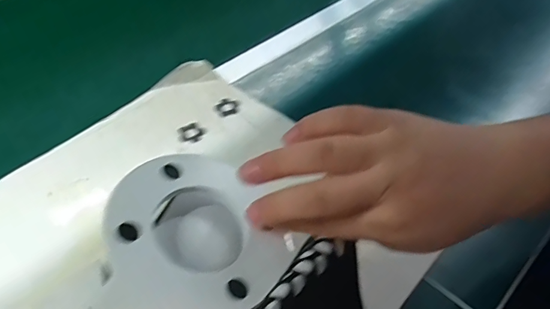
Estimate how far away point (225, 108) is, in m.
0.474
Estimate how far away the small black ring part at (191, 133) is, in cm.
45.4
